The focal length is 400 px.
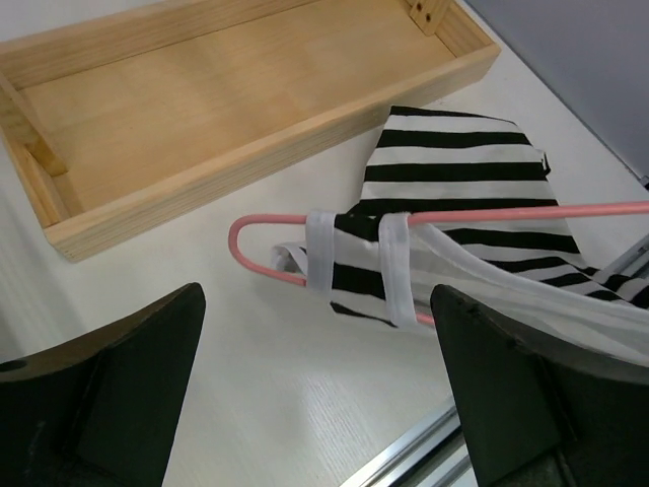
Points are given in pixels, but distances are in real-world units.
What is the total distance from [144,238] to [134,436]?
1.098 feet

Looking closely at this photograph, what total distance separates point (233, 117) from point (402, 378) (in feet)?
1.135

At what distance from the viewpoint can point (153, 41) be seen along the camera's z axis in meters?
0.474

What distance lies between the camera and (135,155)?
1.398ft

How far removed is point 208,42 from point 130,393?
516 millimetres

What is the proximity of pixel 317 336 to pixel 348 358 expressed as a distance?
0.036 metres

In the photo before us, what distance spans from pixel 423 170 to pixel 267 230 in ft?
0.633

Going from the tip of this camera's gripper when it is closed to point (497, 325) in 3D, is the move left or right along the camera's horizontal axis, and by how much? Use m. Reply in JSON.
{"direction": "right", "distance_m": 0.047}

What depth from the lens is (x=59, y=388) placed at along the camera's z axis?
0.069 metres

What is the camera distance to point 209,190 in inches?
15.86

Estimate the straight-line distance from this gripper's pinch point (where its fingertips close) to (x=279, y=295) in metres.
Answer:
0.253

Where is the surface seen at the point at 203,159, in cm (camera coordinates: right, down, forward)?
(-13.6, -9.7, 43.8)

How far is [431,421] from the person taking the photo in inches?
14.74

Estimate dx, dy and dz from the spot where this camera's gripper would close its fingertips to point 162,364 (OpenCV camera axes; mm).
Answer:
(-45, 15, -36)

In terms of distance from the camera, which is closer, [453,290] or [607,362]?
[607,362]

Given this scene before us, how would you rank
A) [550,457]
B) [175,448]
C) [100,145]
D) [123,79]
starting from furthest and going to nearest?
[123,79]
[100,145]
[175,448]
[550,457]

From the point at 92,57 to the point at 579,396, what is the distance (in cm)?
55.1

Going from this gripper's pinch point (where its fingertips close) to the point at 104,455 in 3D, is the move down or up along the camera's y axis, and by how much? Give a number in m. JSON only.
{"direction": "down", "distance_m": 0.025}

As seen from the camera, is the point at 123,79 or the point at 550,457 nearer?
the point at 550,457

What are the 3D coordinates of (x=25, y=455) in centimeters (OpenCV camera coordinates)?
(-4.9, 3.4, 6.4)

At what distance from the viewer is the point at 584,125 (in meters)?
0.578

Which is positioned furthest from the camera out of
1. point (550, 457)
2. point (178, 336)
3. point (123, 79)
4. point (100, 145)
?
point (123, 79)

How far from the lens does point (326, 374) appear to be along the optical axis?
14.76 inches

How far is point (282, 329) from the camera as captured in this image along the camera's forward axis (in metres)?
0.385

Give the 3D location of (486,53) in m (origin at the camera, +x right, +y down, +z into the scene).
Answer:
(0.210, -0.254, 0.512)

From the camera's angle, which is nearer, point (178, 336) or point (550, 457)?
point (550, 457)

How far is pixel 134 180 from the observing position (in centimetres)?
41.5
